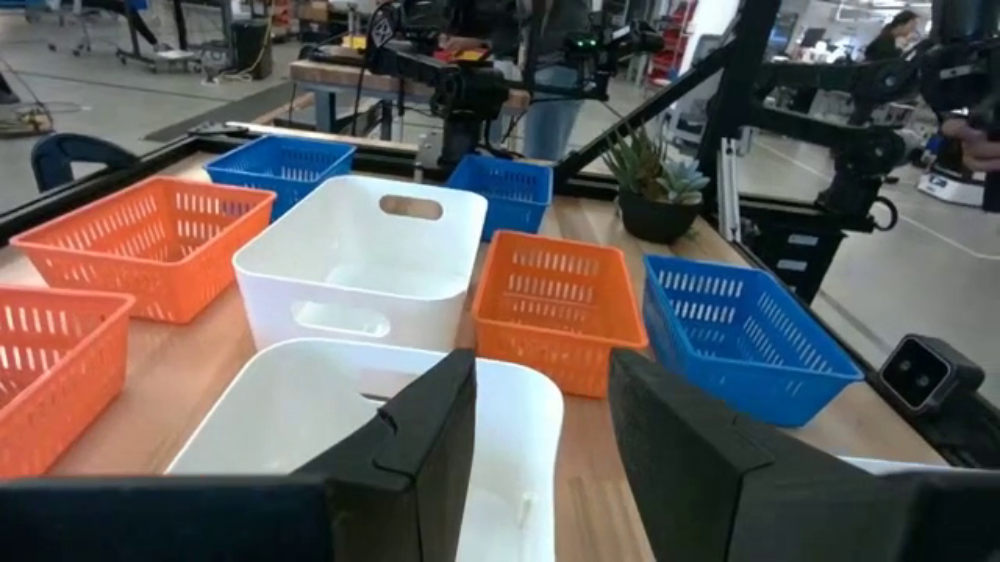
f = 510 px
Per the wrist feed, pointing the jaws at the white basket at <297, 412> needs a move down.
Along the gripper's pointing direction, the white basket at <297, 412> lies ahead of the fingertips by 4 inches.
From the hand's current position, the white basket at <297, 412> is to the left.
